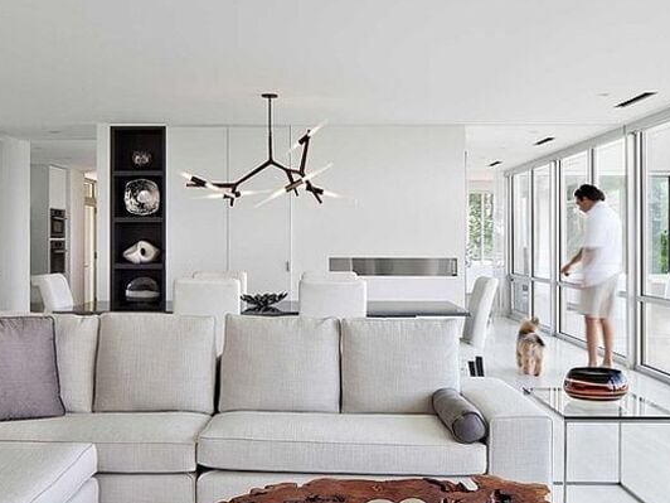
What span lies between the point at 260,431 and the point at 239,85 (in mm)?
3571

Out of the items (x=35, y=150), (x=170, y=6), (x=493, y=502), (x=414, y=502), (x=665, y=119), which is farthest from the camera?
(x=35, y=150)

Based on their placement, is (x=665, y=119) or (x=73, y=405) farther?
(x=665, y=119)

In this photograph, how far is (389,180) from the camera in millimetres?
8784

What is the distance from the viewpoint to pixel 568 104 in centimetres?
740

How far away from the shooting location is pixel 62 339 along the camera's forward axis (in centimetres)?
396

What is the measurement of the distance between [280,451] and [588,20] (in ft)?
9.24

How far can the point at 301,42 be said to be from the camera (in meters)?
5.08

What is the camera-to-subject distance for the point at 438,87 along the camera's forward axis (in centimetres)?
658

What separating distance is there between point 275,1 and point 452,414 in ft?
7.09

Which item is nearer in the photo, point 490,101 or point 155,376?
point 155,376

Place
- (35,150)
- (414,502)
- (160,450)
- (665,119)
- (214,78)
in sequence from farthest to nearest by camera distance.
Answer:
(35,150)
(665,119)
(214,78)
(160,450)
(414,502)

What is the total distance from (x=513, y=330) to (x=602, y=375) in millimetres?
7726

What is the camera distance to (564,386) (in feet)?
13.1

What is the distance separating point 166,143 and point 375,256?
243 cm

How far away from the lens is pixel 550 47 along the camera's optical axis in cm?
524

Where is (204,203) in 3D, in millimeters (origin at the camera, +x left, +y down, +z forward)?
(1342, -489, 8675)

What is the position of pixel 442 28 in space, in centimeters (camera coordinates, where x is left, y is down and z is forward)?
(-59, -123, 476)

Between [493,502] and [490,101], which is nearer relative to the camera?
[493,502]

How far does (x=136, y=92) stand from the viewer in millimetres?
6727

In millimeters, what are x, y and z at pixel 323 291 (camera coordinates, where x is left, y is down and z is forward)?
(82, 266, 5575)

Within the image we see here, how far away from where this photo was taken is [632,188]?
27.7 ft

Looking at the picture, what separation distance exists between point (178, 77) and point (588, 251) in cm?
389
